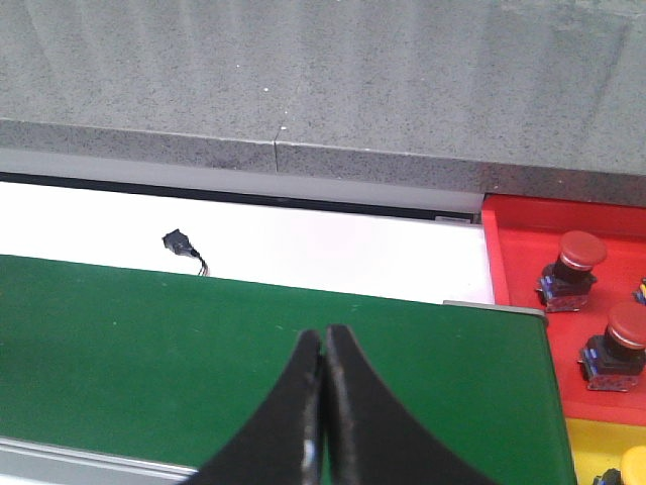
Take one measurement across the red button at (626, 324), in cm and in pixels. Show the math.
True size: about 3.4 cm
Endpoints: (626, 302), (626, 347)
Apparent size = 347 - 302 = 45 px
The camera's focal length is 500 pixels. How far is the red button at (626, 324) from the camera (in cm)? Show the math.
Depth = focal length * true size / apparent size = 500 * 3.4 / 45 = 37.8 cm
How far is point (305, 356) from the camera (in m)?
0.10
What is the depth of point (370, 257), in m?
0.52
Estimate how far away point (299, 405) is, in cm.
8.0
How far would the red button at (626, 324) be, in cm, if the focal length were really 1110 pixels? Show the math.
Depth = focal length * true size / apparent size = 1110 * 3.4 / 45 = 83.9 cm
